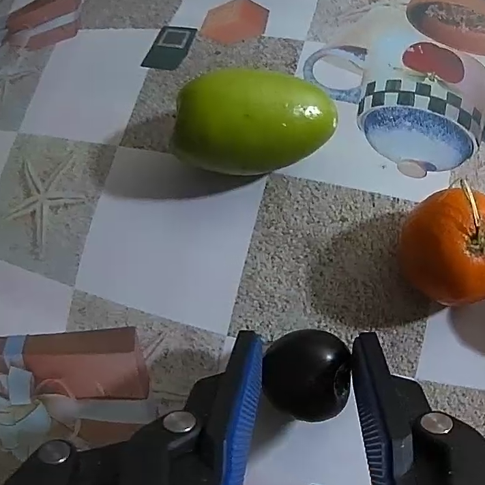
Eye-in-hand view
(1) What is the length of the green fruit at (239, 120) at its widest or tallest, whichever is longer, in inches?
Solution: Along its longest axis, the green fruit at (239, 120) measures 2.0 in.
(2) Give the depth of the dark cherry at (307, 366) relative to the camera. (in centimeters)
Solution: The estimated depth of the dark cherry at (307, 366) from the camera is 11.8 cm.
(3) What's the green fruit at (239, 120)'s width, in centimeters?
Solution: The width across the green fruit at (239, 120) works out to 3.5 cm.
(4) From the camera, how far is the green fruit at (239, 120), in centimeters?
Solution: From the lens, the green fruit at (239, 120) is about 12.4 cm away.
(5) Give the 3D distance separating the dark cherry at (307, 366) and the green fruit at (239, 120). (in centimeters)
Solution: Going straight from the dark cherry at (307, 366) to the green fruit at (239, 120) covers 7.7 cm.
